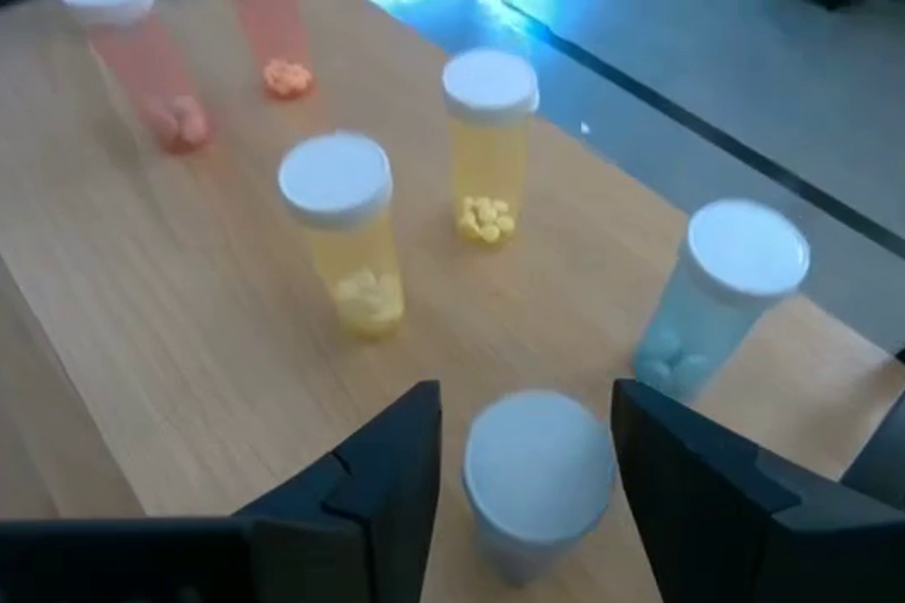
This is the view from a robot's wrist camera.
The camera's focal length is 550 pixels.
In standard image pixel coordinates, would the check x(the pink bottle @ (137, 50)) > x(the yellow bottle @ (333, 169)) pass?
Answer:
no
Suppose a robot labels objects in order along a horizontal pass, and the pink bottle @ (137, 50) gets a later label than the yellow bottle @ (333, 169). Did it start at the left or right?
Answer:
right
